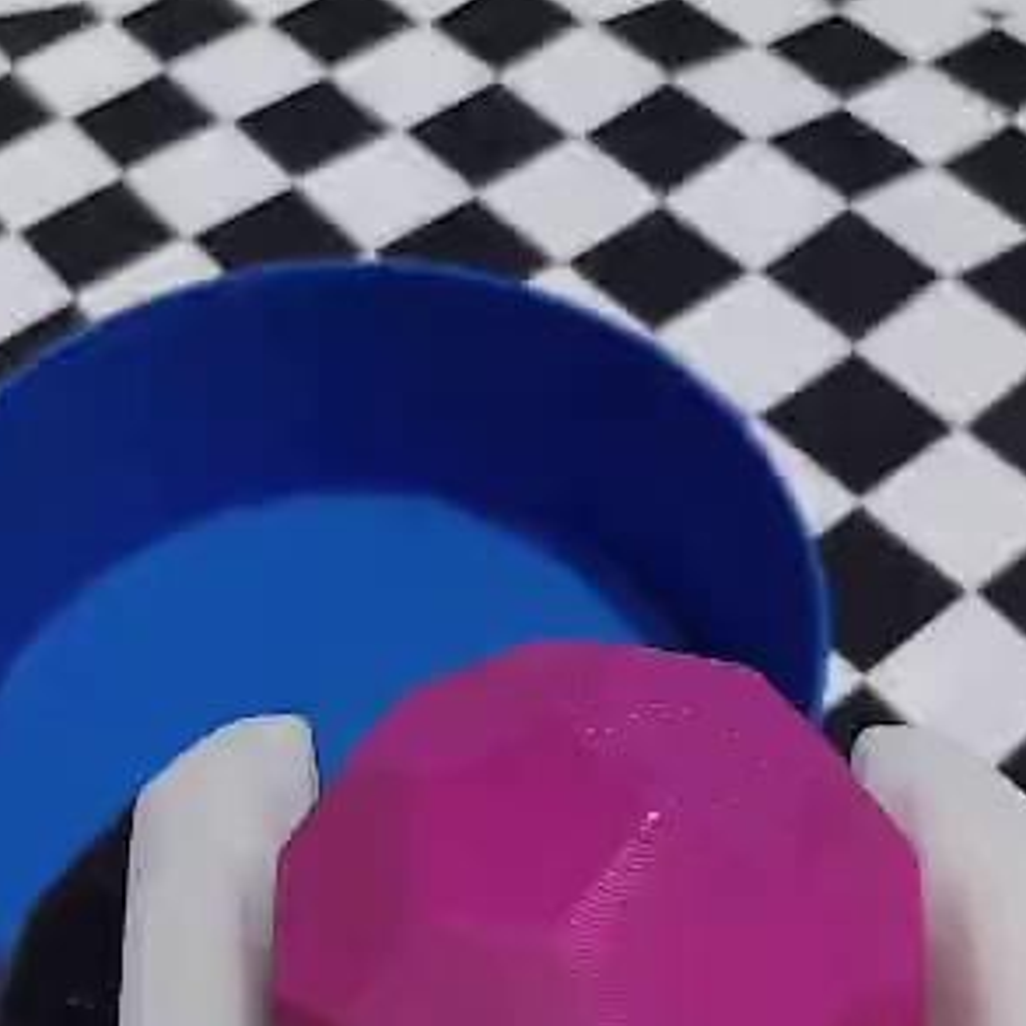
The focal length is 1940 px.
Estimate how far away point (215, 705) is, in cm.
22.7
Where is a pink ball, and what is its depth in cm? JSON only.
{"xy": [600, 968], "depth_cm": 8.3}
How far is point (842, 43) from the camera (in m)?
0.322
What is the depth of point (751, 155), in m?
0.298
